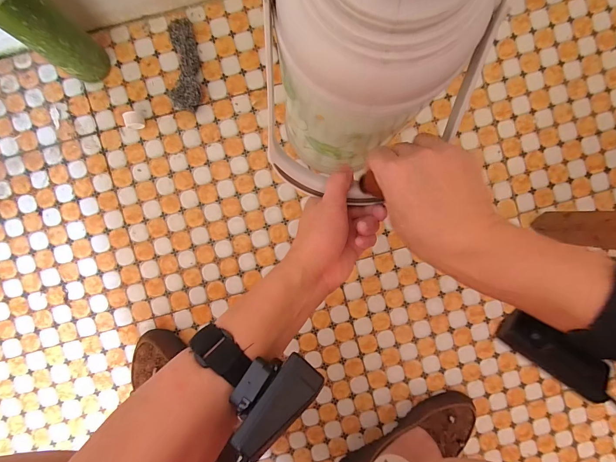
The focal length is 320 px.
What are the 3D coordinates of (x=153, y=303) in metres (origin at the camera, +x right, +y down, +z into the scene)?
(-0.245, 0.115, 0.503)

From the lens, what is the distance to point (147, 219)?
0.497 m

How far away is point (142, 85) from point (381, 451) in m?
0.658

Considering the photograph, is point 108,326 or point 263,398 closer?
point 263,398

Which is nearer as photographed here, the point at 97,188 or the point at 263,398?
the point at 263,398

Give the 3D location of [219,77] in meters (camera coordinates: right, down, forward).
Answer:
(-0.136, -0.236, 0.489)

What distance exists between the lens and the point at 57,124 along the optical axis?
1.584ft

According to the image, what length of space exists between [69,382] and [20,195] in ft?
0.996

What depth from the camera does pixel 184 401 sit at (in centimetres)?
20.6

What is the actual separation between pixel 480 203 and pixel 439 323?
0.346 m

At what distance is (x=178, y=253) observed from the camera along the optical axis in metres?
0.499

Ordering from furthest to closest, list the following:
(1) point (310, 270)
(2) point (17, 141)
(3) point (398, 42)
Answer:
(2) point (17, 141), (1) point (310, 270), (3) point (398, 42)

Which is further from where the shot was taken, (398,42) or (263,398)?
(263,398)

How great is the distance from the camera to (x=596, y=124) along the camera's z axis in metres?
0.495

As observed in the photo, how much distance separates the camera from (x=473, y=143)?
49.9cm

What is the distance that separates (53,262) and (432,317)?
23.88 inches

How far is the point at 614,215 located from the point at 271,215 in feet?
1.435

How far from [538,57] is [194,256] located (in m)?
0.619

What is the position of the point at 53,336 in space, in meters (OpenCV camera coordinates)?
(-0.405, 0.167, 0.506)

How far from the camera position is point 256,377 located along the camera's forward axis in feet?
0.714

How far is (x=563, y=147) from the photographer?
1.633ft

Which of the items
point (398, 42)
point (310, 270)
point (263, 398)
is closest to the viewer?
point (398, 42)

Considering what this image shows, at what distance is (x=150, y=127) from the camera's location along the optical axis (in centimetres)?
48.8
